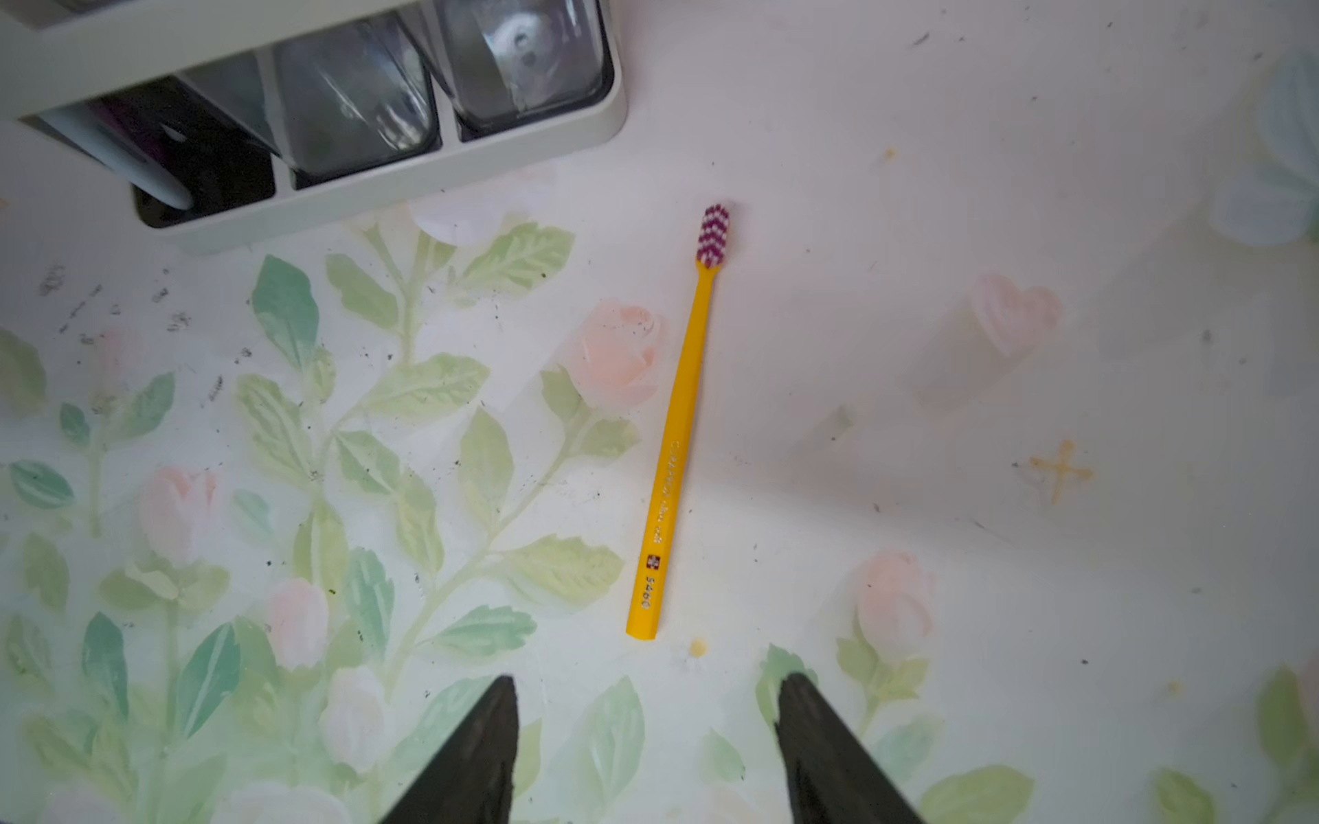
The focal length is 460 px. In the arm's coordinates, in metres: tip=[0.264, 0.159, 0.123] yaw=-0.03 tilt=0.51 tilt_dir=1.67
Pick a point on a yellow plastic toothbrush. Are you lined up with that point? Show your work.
Yellow plastic toothbrush: at (657, 544)
Spot straight below the gripper: (667, 566)
Error right in the picture: about -0.004 m
Error up in the picture: about 0.009 m
Picture right, in the arm's axes = (cos(yaw), sin(yaw)) = (cos(-0.03), sin(-0.03)) = (1.000, -0.030)
Picture up, in the arm's axes = (-sin(yaw), cos(yaw)) = (0.030, 1.000)
Move = error right * picture right + error up * picture up = -0.004 * (1.000, -0.030) + 0.009 * (0.030, 1.000) = (-0.004, 0.009) m
Target = tip + move = (0.264, 0.159) + (-0.004, 0.009) = (0.260, 0.168) m
Distance to move = sqrt((-0.004)^2 + 0.009^2) = 0.010 m
Lined up (within 0.02 m)? 0.010 < 0.02, so yes
